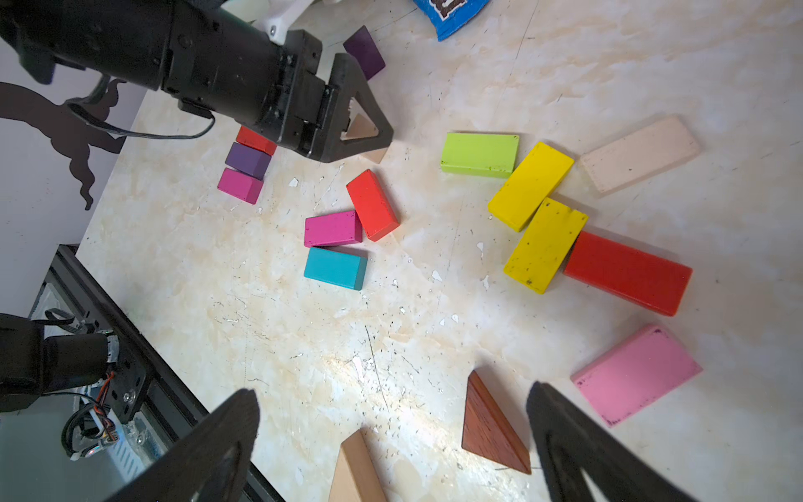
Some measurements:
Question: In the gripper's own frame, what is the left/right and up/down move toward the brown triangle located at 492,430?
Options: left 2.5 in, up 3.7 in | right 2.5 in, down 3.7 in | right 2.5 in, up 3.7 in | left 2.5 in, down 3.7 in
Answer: right 2.5 in, down 3.7 in

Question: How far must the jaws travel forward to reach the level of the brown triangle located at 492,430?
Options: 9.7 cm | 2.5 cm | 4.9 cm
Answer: 4.9 cm

